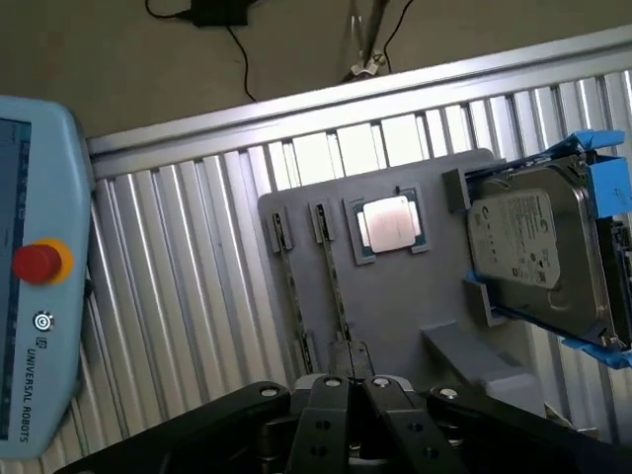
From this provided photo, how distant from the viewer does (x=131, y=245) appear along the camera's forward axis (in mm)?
347

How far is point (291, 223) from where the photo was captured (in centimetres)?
33.8

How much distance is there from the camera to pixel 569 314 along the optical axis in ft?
0.711

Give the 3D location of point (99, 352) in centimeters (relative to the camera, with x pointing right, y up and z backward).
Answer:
(-19.7, -10.1, -35.1)

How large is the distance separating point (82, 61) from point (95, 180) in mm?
1080

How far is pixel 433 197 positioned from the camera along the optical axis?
0.334 metres

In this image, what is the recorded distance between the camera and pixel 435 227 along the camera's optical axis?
33.5cm

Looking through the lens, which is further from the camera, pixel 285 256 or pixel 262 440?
pixel 285 256

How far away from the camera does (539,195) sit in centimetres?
22.0

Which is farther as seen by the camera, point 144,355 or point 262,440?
point 144,355

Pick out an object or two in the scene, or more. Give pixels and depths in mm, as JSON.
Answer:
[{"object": "teach pendant", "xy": [39, 268], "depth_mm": 286}, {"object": "table", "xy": [179, 286], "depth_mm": 350}, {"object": "hard drive", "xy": [533, 257], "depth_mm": 239}, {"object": "grey tray", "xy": [395, 327], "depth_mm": 339}, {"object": "processor", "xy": [390, 225], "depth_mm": 322}, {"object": "ram", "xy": [335, 280], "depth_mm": 335}]

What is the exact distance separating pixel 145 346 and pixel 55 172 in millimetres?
165

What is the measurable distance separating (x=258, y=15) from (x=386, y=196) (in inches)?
41.40

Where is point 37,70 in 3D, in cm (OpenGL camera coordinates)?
(-84.2, 51.8, -116.4)

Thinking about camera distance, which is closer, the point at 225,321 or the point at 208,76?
the point at 225,321

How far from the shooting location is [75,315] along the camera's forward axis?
0.310m

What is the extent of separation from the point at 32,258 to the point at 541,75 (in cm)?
44.1

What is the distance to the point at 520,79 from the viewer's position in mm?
338
